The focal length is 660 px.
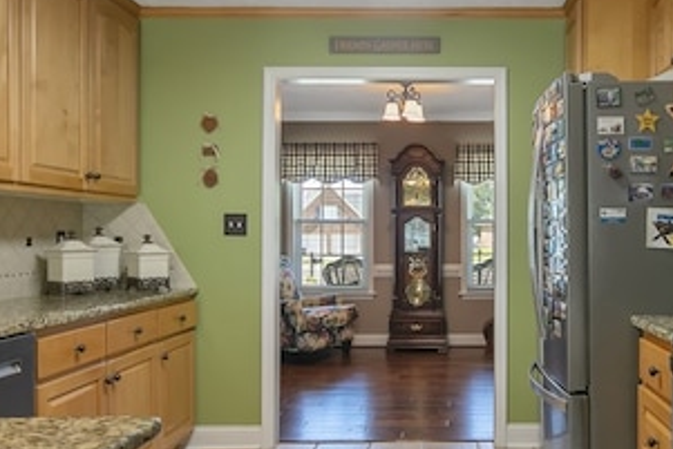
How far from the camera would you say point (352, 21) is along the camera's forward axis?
12.0 feet

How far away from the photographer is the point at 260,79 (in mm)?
3764

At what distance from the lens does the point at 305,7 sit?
3.67m

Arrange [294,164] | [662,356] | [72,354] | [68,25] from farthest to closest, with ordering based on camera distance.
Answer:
[294,164] > [68,25] > [72,354] > [662,356]

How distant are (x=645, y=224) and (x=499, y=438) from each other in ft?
5.80

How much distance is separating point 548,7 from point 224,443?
292cm

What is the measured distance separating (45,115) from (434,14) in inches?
75.6

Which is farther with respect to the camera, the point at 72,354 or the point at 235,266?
the point at 235,266

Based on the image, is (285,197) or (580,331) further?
(285,197)

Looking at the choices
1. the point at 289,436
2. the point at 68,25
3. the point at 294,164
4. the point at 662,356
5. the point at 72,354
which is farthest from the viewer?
the point at 294,164

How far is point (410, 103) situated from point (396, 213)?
2.09m

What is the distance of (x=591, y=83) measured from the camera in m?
2.18

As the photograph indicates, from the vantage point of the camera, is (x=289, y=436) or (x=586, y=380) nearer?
(x=586, y=380)

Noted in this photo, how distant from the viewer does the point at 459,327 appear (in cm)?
687

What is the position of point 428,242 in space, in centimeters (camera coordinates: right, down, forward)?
(96, 18, 670)

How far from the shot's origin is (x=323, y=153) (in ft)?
23.3

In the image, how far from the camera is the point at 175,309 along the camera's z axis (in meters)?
3.55

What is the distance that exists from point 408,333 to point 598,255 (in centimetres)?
447

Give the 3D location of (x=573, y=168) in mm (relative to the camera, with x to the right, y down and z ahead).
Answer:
(824, -195, 2197)

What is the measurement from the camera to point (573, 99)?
2.20 meters

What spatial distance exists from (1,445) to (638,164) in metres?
1.94

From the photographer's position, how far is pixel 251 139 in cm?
377

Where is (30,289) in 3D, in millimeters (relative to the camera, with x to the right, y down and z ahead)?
(-1409, 309, 3476)
